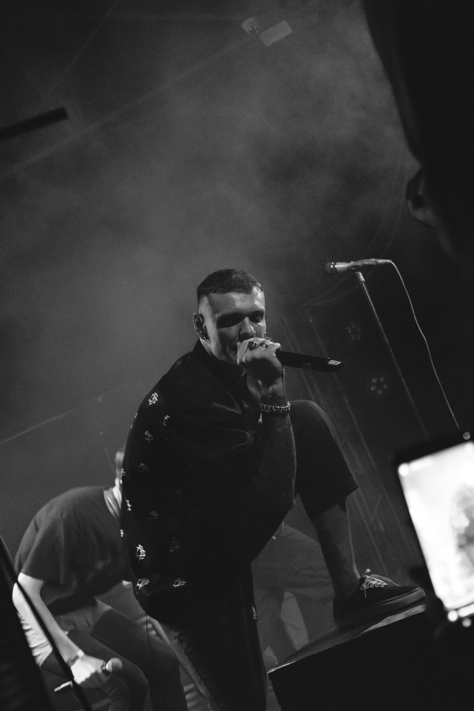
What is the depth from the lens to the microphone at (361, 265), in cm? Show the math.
Edge pixels: (324, 267), (391, 262)
True span across the line of sight ≈ 23.5 cm
Span in pixels = sqrt((391 - 324)^2 + (267 - 262)^2) = 67 px
Focal length ≈ 1160 px
Depth = focal length * true span / span in pixels = 1160 * 23.5 / 67 = 406.9 cm
